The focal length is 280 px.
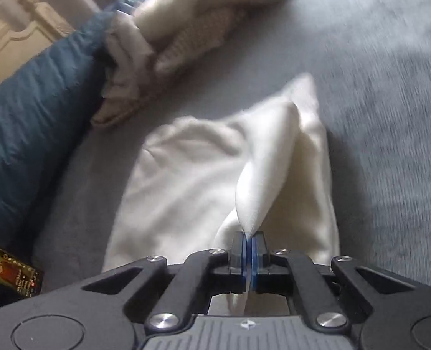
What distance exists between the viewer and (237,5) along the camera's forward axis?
461mm

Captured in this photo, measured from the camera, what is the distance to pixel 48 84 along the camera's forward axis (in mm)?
659

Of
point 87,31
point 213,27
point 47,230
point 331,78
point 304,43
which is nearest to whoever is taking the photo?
point 331,78

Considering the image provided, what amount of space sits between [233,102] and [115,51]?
1.084 feet

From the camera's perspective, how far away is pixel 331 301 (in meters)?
0.06

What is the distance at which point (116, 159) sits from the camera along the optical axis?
0.48 metres

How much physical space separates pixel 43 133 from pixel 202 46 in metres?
0.44

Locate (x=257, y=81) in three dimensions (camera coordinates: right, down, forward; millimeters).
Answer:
(51, -115, 338)

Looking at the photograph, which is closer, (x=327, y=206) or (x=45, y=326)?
(x=45, y=326)

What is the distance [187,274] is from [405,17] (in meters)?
0.35

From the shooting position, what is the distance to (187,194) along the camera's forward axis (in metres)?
0.27

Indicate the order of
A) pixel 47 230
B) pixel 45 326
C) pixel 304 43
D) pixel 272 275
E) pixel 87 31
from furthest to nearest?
pixel 87 31
pixel 47 230
pixel 304 43
pixel 272 275
pixel 45 326

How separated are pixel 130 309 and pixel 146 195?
24.3cm

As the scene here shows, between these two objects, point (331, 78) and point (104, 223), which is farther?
point (104, 223)

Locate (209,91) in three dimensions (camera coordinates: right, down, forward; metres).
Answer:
(-0.009, -0.119, 0.399)

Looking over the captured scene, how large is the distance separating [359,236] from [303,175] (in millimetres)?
67

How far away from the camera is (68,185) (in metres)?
0.59

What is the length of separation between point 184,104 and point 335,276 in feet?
1.26

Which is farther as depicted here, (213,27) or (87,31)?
(87,31)

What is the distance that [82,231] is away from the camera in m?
0.44

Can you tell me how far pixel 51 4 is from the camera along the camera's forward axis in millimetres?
1200

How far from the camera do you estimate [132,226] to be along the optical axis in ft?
0.94

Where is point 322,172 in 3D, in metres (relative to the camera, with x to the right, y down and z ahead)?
(0.063, -0.001, 0.161)
